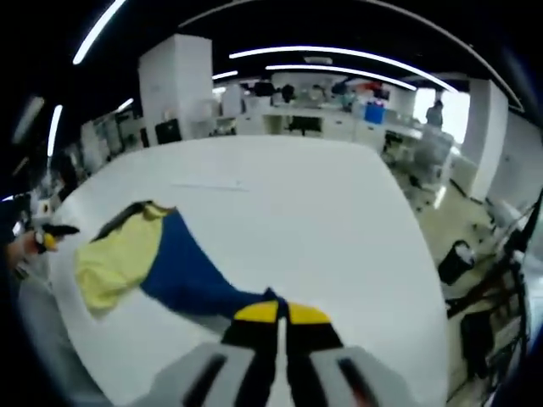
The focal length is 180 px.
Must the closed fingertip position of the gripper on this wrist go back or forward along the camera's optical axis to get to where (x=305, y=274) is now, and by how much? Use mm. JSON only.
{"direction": "forward", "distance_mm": 134}

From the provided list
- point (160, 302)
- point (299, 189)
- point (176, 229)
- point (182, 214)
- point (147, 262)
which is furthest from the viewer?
point (299, 189)

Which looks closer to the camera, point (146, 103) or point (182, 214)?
point (182, 214)

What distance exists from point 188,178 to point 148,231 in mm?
271

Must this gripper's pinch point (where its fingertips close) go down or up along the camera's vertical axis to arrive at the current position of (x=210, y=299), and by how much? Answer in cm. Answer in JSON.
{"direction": "down", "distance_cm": 5.2}

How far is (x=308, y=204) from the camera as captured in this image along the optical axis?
40.3 centimetres

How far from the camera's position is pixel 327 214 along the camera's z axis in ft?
1.232

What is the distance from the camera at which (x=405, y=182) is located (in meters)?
2.127

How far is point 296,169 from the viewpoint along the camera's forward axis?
1.835 feet

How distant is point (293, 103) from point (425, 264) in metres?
5.084

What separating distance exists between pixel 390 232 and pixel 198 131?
313.9 centimetres

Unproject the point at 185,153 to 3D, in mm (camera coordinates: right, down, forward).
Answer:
(-494, -346, 799)

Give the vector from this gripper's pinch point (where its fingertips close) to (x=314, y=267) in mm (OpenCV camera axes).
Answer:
(44, 21, 143)

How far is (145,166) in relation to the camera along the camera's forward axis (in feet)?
2.431

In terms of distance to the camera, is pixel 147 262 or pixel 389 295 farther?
pixel 147 262

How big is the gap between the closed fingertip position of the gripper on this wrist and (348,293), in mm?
146

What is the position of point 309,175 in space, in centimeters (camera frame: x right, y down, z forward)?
(9.0, -13.1, 52.0)

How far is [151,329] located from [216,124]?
338.2 centimetres

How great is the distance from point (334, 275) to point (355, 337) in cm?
10.4

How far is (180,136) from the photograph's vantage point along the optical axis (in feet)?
7.375

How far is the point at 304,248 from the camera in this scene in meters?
0.302

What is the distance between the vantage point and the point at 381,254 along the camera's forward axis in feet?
0.921

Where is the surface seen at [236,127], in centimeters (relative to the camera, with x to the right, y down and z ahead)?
(-58.1, -124.6, 213.4)

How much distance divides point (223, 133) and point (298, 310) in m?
3.165

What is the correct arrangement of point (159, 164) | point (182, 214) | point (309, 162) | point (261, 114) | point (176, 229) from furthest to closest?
point (261, 114)
point (159, 164)
point (309, 162)
point (182, 214)
point (176, 229)

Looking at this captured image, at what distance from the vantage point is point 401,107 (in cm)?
429.6

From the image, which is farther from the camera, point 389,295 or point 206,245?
point 206,245
